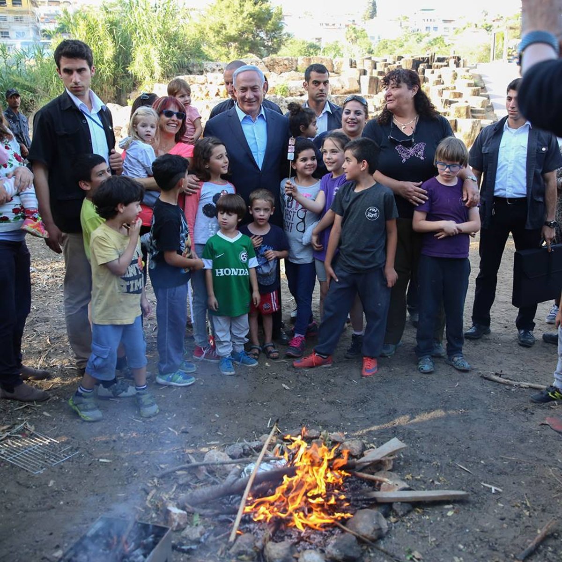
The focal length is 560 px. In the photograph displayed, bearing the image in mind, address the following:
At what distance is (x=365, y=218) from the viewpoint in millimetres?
4664

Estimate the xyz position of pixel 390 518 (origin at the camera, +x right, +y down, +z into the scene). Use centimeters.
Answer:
(59, 127, 299)

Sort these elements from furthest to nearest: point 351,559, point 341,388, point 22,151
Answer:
point 22,151, point 341,388, point 351,559

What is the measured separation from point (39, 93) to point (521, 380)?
19.7 meters

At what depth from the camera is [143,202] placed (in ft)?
16.0

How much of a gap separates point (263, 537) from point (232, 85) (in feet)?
15.4

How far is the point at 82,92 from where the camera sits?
426 centimetres

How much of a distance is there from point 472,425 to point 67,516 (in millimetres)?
2704

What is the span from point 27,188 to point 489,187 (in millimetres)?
4099

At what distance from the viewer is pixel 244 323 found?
4969 millimetres

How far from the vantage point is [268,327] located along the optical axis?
17.4 feet

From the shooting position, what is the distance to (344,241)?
4.78 metres

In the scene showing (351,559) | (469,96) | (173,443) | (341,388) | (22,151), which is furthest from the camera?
(469,96)

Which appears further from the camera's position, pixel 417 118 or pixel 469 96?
pixel 469 96

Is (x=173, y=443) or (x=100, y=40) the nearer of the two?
(x=173, y=443)

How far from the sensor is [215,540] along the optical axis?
9.11ft

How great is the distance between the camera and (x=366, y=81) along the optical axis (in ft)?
63.8

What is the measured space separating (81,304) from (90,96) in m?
1.64

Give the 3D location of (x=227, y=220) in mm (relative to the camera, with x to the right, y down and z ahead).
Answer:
(-452, -512, 4754)

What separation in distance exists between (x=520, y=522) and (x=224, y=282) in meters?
2.85

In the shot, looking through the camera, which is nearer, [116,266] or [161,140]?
[116,266]

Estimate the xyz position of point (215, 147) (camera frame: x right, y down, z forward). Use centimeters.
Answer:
(-57, -115, 482)

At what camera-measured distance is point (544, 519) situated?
300 centimetres
